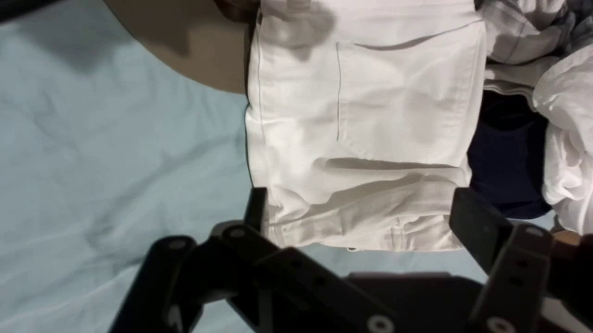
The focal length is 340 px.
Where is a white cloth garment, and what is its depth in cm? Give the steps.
Location: (367, 66)
Opposite edges: (246, 117), (474, 127)
Span in pixels = √((474 - 246)² + (127 - 117)²) = 228 px
True span ≈ 22.9 cm
Distance from the camera = focal length · true span / span in pixels = 340 · 22.9 / 228 = 34.1 cm
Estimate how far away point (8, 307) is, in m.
0.365
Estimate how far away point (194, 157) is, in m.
0.355
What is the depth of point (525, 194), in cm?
43.1
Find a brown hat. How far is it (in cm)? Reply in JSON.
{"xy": [182, 28], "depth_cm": 29.8}
